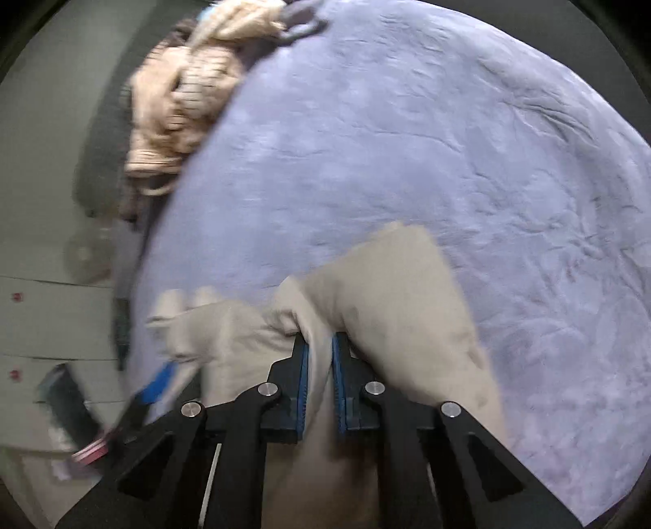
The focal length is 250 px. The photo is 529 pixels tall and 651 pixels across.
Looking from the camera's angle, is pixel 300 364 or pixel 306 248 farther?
pixel 306 248

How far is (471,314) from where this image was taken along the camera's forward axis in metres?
0.129

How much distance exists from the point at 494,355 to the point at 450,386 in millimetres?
62

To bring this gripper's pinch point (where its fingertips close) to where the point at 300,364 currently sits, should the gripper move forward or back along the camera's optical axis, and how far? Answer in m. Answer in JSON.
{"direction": "back", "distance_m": 0.034}

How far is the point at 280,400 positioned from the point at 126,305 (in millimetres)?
1061

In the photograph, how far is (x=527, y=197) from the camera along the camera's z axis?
0.109 meters

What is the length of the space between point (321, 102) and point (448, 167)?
6.38 inches

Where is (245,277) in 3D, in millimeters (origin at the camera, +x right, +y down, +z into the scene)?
(-84, -1, 274)

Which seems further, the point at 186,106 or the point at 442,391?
the point at 186,106

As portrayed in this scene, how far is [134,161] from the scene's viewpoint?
16.27 inches

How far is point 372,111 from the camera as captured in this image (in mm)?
179

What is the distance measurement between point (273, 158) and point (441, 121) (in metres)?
0.189

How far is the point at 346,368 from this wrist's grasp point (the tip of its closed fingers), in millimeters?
37

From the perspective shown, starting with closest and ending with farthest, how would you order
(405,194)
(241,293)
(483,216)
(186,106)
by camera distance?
(483,216) → (405,194) → (241,293) → (186,106)

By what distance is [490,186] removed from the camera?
0.123 m

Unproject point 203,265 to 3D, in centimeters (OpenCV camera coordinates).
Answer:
(-17.6, -2.0, 35.1)

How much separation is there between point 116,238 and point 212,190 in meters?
1.378

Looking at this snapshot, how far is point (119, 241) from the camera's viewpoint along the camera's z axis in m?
1.093

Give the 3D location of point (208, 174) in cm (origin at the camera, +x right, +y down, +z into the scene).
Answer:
(-19.4, -18.2, 38.3)

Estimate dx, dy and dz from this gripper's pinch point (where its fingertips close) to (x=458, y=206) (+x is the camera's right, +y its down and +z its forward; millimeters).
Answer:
(86, -82, 7)

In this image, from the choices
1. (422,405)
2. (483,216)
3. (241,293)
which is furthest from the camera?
(241,293)

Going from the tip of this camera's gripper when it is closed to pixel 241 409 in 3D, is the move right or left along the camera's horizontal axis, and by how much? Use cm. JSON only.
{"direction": "left", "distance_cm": 2.5}

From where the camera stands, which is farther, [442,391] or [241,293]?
[241,293]

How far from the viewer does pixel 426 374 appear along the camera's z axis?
0.087 metres

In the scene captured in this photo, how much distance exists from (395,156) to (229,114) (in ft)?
1.230

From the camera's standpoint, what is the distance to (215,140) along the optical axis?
0.394 meters

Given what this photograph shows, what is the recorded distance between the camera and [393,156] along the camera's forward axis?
16.6 centimetres
